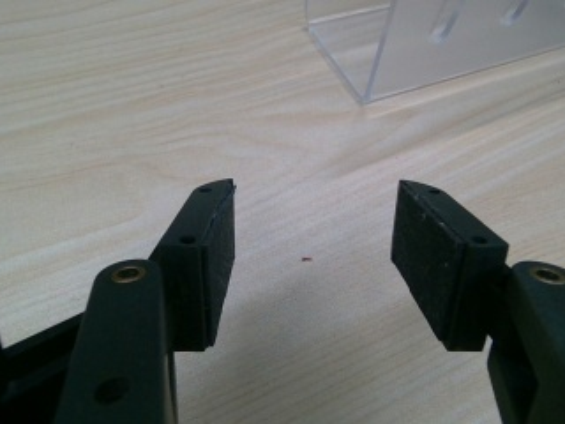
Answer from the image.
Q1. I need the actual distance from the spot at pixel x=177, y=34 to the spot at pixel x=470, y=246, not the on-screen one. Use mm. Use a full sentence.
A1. Taking depth into account, the spot at pixel x=177, y=34 and the spot at pixel x=470, y=246 are 182 millimetres apart.

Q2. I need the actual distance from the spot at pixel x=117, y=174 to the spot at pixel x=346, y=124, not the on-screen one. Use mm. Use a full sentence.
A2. Taking depth into account, the spot at pixel x=117, y=174 and the spot at pixel x=346, y=124 are 98 millimetres apart.

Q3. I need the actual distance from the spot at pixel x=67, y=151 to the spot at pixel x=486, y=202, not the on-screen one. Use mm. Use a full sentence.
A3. Taking depth into account, the spot at pixel x=67, y=151 and the spot at pixel x=486, y=202 are 170 millimetres apart.

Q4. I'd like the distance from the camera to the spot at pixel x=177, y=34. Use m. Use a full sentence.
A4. Looking through the camera, the spot at pixel x=177, y=34 is about 0.196 metres away.

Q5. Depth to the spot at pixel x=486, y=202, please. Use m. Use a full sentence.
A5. Along the camera's viewing axis, the spot at pixel x=486, y=202 is 0.153 metres out.

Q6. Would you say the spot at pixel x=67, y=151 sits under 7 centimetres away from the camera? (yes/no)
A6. no

